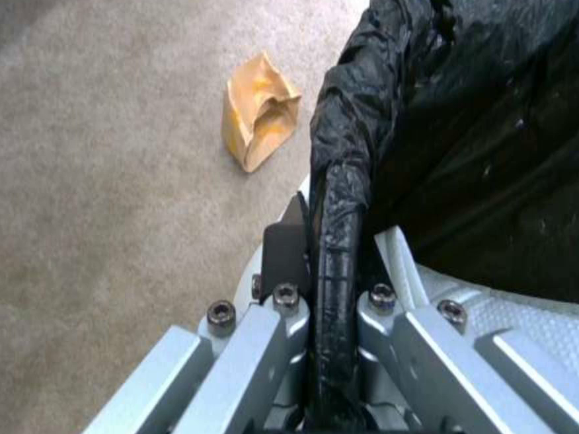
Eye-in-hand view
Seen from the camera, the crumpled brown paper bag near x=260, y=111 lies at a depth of 59.0 centimeters.
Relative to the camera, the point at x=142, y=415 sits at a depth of 6.5 centimeters.
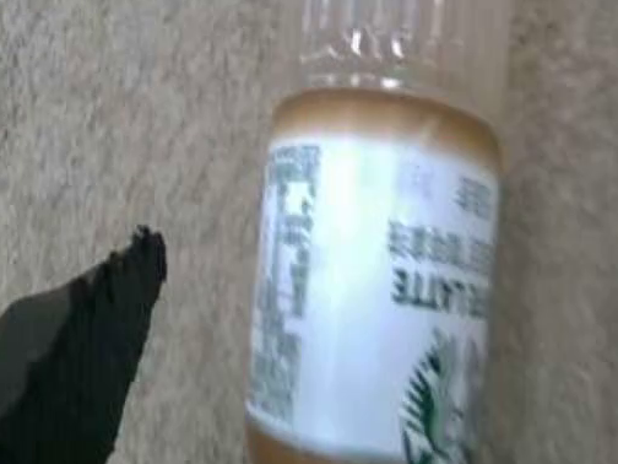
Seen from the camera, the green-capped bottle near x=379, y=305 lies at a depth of 10.4 centimeters.
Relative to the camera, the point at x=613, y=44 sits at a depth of 12.9 centimeters.
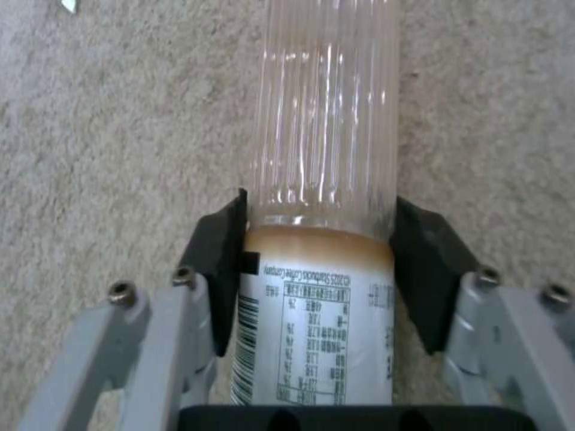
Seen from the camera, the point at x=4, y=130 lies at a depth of 16.9 centimeters.
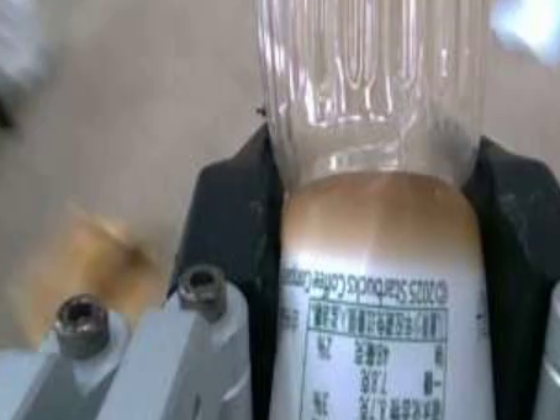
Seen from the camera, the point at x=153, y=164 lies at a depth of 90.7 centimeters.
